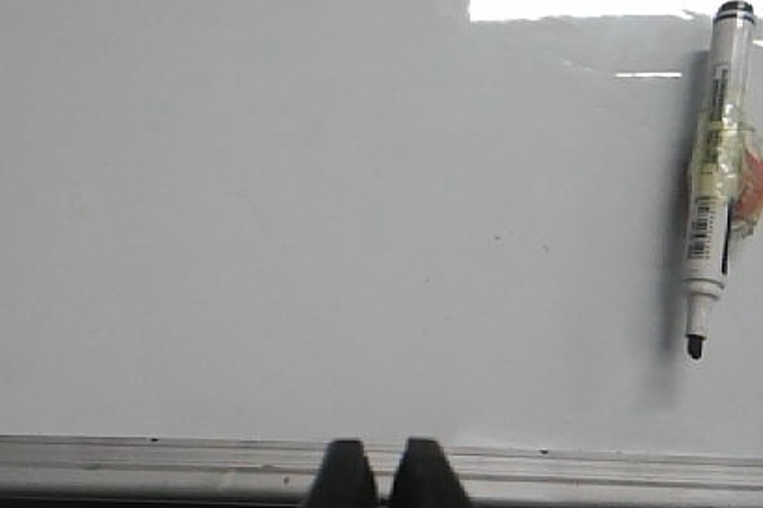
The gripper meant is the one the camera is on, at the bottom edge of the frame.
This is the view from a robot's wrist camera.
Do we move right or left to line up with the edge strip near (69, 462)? Left
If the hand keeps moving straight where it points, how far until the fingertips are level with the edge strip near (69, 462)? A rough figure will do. 18 cm
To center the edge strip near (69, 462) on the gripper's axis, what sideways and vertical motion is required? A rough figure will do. Left by 11 cm, down by 11 cm
